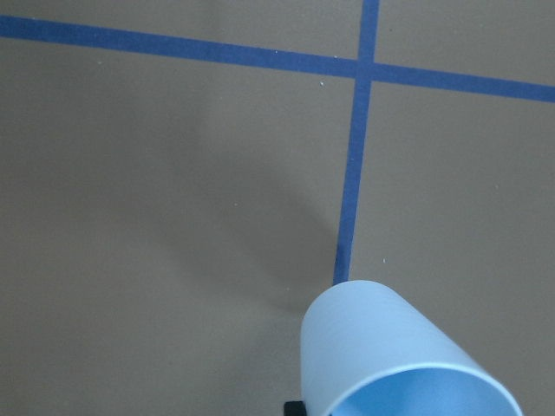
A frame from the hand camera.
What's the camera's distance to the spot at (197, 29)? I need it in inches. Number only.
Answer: 8.2
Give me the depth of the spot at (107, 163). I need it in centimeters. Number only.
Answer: 21.1
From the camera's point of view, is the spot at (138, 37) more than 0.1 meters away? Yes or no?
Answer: Yes
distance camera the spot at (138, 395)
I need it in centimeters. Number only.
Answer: 23.7
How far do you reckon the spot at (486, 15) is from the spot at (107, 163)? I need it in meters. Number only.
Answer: 0.234
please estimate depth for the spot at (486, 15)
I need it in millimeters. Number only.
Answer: 239
